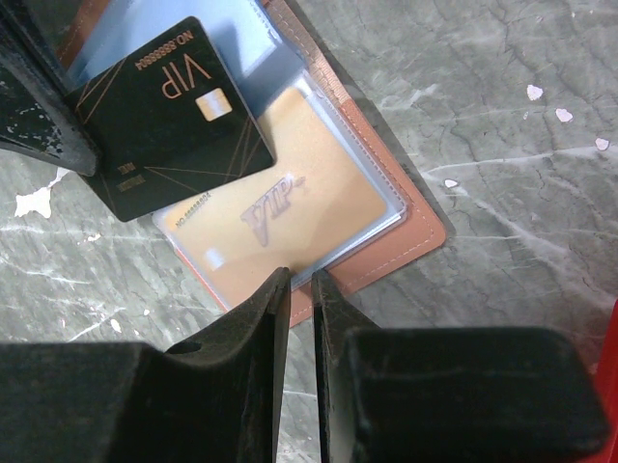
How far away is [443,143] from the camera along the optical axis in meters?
0.124

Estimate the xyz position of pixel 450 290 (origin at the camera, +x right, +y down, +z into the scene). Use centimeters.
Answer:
(4.8, 2.2, 13.7)

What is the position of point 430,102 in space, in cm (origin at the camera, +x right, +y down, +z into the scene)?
(3.7, -4.1, 12.2)

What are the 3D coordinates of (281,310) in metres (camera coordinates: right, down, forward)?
(-0.011, 0.025, 0.118)

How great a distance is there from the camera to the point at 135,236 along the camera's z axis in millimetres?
189

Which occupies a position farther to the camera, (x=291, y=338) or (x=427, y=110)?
(x=291, y=338)

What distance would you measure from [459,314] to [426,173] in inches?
2.10

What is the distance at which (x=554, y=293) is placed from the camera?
12.4cm

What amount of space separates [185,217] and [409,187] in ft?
0.308

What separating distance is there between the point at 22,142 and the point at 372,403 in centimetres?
16.3

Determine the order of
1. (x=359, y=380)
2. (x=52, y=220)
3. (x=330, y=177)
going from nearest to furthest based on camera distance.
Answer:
(x=359, y=380), (x=330, y=177), (x=52, y=220)

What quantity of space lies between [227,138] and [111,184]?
0.062 m

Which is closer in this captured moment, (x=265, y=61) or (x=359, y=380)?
(x=359, y=380)

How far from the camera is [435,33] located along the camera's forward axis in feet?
0.381

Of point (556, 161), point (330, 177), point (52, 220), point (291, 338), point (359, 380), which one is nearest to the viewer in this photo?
point (359, 380)

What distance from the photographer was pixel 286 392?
18.1 cm

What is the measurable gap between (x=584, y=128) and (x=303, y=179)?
8.8 centimetres

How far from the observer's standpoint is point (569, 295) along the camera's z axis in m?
0.123

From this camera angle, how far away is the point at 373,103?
12.9cm

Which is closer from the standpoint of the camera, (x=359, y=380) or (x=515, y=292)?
(x=359, y=380)

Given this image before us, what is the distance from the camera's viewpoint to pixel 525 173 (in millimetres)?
118

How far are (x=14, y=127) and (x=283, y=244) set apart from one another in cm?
10.7

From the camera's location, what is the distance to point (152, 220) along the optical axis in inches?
7.14
